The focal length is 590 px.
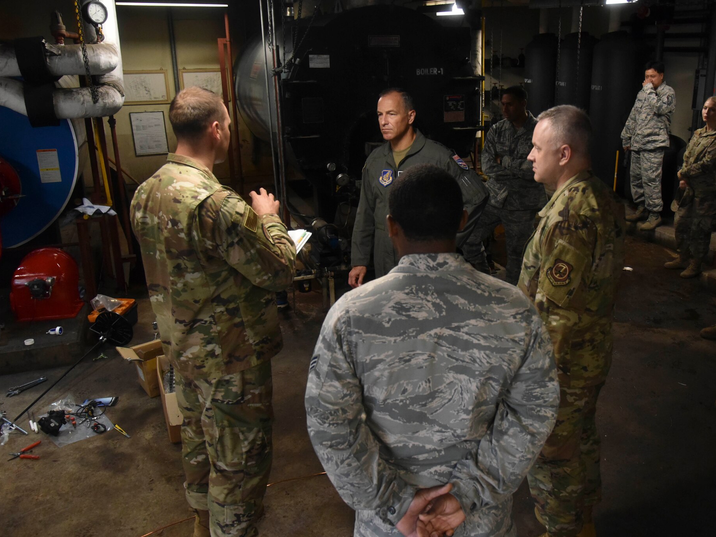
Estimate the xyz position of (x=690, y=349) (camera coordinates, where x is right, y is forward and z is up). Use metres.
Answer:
(2.35, 4.13, -0.57)

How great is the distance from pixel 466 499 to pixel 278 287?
108 cm

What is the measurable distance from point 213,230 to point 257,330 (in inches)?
17.8

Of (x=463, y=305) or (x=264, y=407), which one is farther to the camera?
(x=264, y=407)

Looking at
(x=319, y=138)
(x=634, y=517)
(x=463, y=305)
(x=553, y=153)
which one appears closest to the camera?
(x=463, y=305)

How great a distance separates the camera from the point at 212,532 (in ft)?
7.75

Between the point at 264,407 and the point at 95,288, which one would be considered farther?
the point at 95,288

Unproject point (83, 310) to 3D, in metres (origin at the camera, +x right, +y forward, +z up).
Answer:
(-2.17, 4.62, -0.33)

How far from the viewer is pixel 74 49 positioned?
4.32m

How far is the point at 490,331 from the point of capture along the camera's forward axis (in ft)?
4.34

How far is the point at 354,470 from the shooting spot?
1.33m

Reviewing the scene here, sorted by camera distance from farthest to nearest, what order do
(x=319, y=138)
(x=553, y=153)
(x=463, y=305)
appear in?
(x=319, y=138) → (x=553, y=153) → (x=463, y=305)

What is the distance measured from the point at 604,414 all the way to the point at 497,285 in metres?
2.45

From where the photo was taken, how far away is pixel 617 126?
7573 mm

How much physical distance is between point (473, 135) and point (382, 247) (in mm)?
2252

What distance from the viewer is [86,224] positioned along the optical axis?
189 inches

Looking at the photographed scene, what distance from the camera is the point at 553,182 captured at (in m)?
2.18

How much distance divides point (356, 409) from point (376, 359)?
0.44 feet

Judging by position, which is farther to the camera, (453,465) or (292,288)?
(292,288)

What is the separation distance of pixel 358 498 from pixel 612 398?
270 cm

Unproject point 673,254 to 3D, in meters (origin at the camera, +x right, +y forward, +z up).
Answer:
(3.30, 6.12, 0.14)

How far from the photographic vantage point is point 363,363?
4.35 ft

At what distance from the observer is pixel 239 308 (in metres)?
2.22
